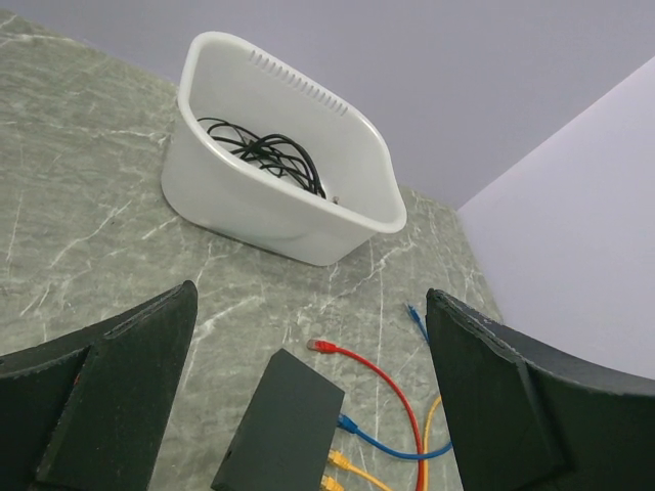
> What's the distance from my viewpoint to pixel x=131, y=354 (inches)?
3.9 inches
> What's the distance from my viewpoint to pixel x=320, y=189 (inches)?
27.9 inches
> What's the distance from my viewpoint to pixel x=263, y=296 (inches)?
21.2 inches
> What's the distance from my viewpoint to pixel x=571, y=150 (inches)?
35.9 inches
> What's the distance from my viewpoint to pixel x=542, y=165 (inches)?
37.8 inches
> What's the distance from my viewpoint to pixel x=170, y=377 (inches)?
5.0 inches
